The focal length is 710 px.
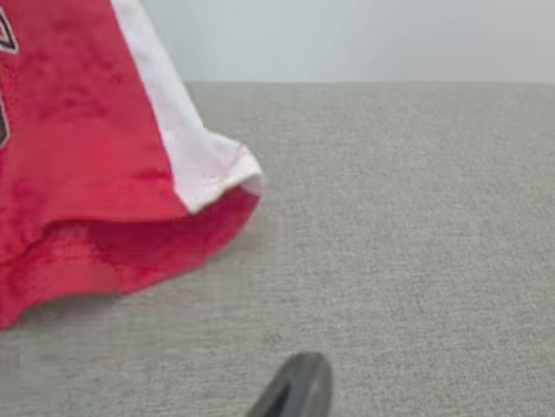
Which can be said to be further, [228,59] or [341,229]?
[228,59]

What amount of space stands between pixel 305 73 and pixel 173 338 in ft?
1.737

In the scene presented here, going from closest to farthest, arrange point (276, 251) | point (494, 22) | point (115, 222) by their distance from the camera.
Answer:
point (115, 222), point (276, 251), point (494, 22)

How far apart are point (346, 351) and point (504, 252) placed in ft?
0.289

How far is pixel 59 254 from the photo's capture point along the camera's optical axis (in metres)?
0.249

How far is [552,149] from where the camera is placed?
14.69 inches

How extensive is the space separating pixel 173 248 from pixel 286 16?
483 mm

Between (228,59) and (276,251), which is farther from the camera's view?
(228,59)

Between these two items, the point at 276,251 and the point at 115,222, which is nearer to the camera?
the point at 115,222

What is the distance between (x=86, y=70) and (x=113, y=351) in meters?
0.093

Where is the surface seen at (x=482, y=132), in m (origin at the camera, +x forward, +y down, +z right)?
(0.393, -0.045, 0.115)

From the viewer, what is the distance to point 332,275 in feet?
0.881

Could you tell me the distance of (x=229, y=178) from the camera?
26.1 centimetres

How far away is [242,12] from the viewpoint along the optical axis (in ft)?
2.327

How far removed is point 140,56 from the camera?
0.259m

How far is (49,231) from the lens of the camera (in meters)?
0.251

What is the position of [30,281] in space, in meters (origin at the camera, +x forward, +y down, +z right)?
(0.246, 0.024, -0.075)

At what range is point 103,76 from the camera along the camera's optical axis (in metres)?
0.259

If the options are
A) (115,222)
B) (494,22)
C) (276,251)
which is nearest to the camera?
(115,222)

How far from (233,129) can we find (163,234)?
12.9 centimetres

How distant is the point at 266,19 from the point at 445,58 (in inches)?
7.12

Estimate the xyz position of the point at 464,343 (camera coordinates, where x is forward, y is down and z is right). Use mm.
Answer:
(234, 46, 63)

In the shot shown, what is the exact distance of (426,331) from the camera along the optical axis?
0.240 metres
